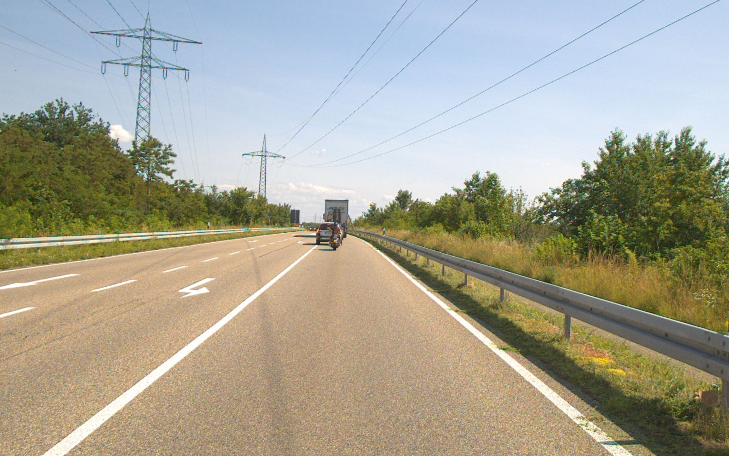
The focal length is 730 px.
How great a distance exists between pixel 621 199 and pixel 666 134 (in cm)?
742

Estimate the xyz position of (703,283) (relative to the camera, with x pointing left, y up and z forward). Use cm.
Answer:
(-667, -103, 1425)

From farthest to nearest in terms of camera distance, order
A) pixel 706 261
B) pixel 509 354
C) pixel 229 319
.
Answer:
1. pixel 706 261
2. pixel 229 319
3. pixel 509 354

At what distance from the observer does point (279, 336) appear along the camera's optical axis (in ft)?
32.3

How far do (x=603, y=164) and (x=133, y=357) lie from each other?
122ft

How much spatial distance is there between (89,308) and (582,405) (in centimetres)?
922

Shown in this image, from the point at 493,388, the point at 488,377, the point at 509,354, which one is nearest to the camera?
the point at 493,388

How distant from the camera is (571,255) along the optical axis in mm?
23405

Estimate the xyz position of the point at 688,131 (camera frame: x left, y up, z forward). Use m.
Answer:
(-19.42, 5.54, 43.50)

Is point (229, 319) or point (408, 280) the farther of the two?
point (408, 280)

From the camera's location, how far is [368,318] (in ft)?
38.9

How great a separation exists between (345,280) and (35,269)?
29.4ft

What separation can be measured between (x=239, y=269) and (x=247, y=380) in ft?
53.8

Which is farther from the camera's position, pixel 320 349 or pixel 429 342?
pixel 429 342

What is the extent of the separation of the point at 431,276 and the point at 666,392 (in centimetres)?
1458

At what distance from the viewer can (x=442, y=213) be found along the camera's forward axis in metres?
68.2

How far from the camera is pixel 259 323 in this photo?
36.7ft

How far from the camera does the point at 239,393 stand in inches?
261

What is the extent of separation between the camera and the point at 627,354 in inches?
350

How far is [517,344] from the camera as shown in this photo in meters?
9.37

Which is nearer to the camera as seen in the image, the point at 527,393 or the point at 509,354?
the point at 527,393

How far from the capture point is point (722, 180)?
134 ft

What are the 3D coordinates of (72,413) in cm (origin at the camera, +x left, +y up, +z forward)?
(234, -142, 590)
